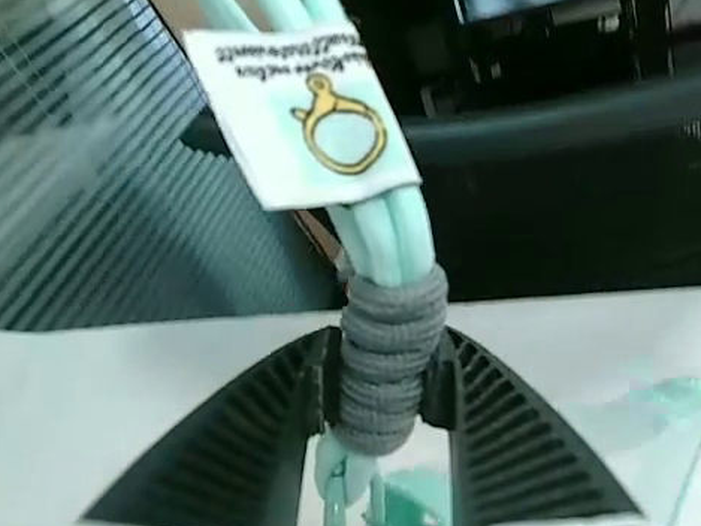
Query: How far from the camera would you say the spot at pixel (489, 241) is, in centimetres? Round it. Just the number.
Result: 59
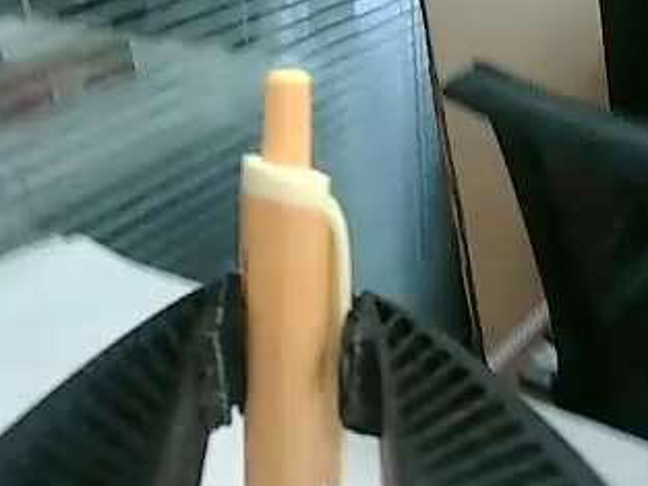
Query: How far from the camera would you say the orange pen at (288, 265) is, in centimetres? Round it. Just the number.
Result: 13
